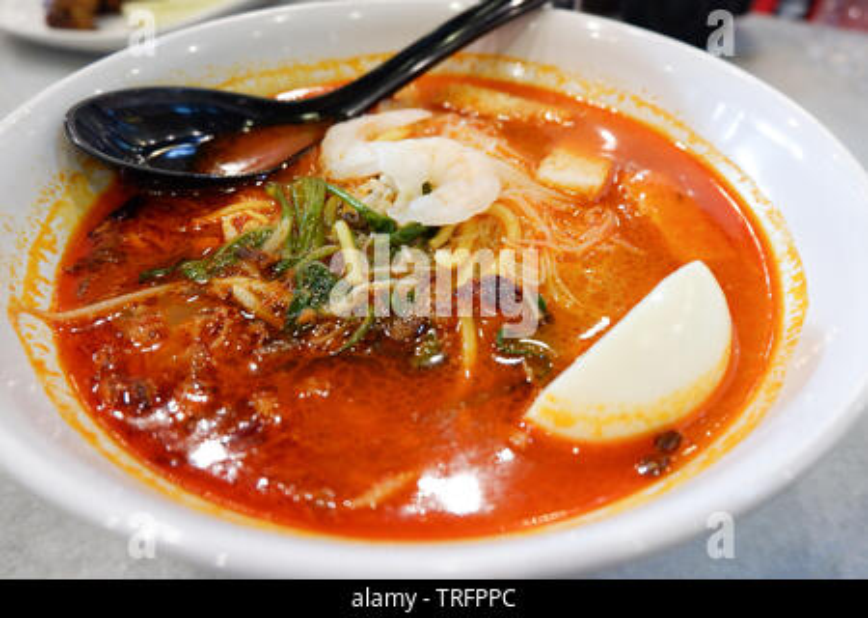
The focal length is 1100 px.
Measured from the camera, the closer of the spot at 155,447 and the spot at 542,232 is the spot at 155,447.
Out of the boiled egg wedge and the cooked shrimp at 413,168, closest to the camera is the boiled egg wedge.
distance from the cooked shrimp at 413,168 to the spot at 625,236 is roughly 5.7 cm
From the viewpoint of this photo, the spot at 625,236 is 28.3 cm away.
The spot at 81,172 sits 28.4 cm from the camera.
